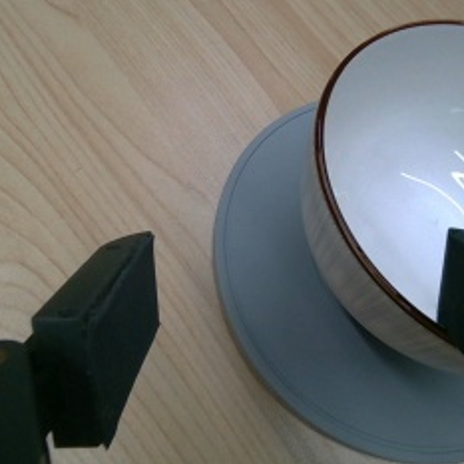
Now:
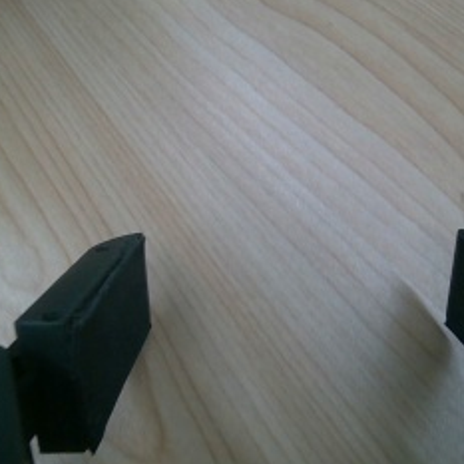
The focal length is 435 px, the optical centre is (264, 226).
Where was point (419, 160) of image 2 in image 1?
out of view
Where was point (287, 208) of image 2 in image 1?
out of view
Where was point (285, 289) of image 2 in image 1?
out of view
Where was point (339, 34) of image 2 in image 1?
out of view
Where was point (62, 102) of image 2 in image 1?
out of view
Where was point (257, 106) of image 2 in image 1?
out of view
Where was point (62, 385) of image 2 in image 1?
on the gripper
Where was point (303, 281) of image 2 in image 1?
out of view
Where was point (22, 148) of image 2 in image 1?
out of view
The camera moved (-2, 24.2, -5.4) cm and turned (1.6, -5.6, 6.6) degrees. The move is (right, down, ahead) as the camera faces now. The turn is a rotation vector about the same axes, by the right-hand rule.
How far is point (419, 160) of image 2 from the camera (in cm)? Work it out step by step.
Same point in image 1: out of view, so can't triangulate
Estimated depth ≈ 12.8 cm
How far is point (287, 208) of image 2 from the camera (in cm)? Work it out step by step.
Same point in image 1: out of view, so can't triangulate
Estimated depth ≈ 11.9 cm
